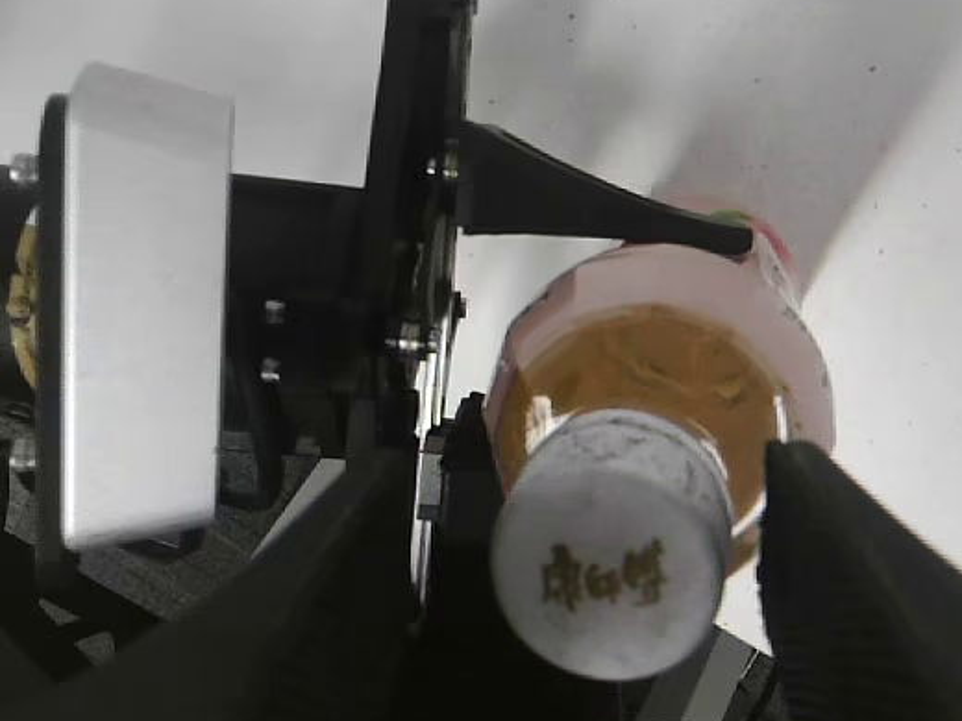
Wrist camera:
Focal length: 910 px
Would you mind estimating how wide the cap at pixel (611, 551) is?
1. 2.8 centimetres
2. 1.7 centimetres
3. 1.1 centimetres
1
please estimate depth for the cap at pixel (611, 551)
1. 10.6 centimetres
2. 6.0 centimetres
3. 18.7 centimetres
1
